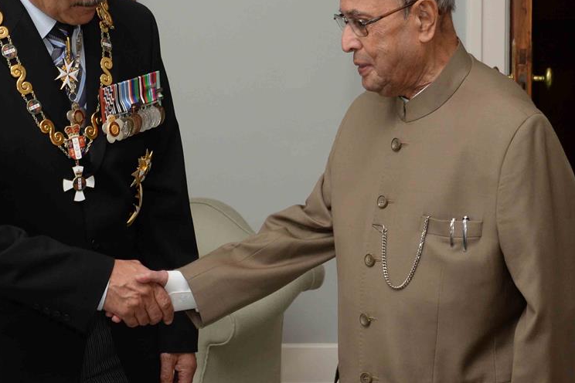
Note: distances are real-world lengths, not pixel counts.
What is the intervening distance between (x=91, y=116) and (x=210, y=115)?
6.55ft

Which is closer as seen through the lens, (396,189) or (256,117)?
(396,189)

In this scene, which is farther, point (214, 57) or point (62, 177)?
point (214, 57)

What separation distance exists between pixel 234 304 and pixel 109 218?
0.31 meters

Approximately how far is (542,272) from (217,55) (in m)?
2.32

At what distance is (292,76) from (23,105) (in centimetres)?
214

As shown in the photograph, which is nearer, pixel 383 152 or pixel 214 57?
pixel 383 152

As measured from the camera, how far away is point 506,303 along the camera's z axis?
6.30ft

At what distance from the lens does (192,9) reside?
3.95 m

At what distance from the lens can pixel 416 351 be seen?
1909 mm

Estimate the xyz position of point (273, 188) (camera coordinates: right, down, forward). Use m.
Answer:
(-0.05, -0.01, 4.05)

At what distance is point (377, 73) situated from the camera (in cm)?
195

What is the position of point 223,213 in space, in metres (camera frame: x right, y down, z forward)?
(-0.20, 0.07, 3.59)

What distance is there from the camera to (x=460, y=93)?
1.96m

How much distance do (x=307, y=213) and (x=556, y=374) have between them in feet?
1.90

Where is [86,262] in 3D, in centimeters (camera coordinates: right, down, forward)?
(-34, 12, 193)

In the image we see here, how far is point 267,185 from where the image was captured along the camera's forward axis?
404 centimetres

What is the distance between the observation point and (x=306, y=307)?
13.5 ft

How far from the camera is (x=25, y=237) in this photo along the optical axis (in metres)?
1.89

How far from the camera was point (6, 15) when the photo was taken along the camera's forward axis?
1961mm

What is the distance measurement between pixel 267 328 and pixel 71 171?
5.17ft
